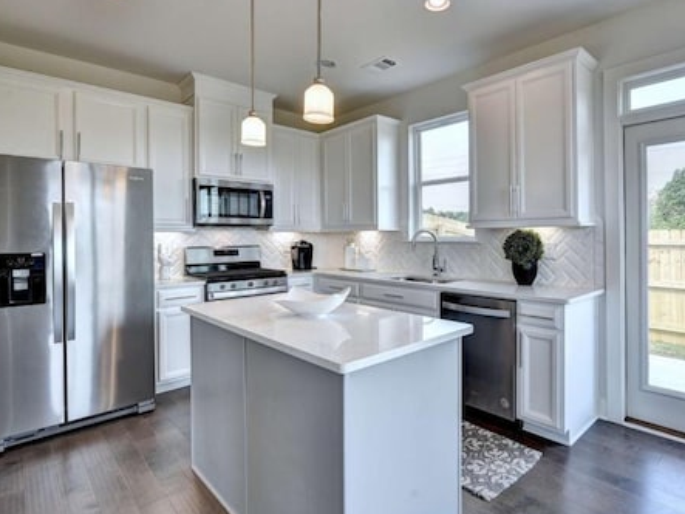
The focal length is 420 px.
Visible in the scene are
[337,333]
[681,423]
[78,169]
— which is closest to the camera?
[337,333]

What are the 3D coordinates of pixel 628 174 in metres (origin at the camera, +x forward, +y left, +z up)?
(2.69, -1.99, 0.57)

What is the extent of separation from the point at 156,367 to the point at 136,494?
1.52 m

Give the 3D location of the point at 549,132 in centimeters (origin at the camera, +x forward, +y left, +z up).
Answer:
(279, -147, 88)

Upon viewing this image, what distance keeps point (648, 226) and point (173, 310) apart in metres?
3.74

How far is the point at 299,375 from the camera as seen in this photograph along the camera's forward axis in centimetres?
164

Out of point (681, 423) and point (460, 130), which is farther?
point (460, 130)

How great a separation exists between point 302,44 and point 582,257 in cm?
272

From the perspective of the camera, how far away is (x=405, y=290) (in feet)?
11.6

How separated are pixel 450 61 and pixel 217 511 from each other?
3569 mm

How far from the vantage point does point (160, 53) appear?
359cm

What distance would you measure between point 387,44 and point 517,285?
2158 millimetres

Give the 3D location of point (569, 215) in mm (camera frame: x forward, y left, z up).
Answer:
(2713, -1559, 281)

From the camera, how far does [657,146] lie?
2.56 meters

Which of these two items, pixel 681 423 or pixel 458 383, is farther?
pixel 681 423

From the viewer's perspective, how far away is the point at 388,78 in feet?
13.0

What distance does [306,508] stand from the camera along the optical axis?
163cm

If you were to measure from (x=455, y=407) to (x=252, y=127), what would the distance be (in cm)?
176

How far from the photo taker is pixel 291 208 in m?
4.85

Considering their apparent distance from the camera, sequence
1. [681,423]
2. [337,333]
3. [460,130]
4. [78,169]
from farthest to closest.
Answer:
1. [460,130]
2. [78,169]
3. [681,423]
4. [337,333]

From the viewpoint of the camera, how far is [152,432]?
312 centimetres

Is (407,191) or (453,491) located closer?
(453,491)

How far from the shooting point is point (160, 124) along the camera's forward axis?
396 cm
